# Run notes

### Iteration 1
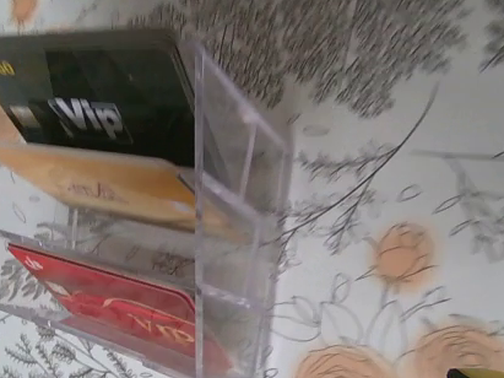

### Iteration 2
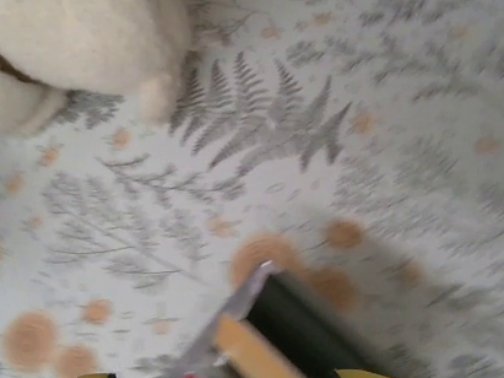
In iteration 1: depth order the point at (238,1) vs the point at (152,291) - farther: point at (238,1)
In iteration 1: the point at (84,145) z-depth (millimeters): 167
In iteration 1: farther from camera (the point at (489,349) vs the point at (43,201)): point at (43,201)
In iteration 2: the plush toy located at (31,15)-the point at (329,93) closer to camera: plush toy located at (31,15)
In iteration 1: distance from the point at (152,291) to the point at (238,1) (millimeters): 115
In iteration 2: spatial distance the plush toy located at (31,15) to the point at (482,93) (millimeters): 296
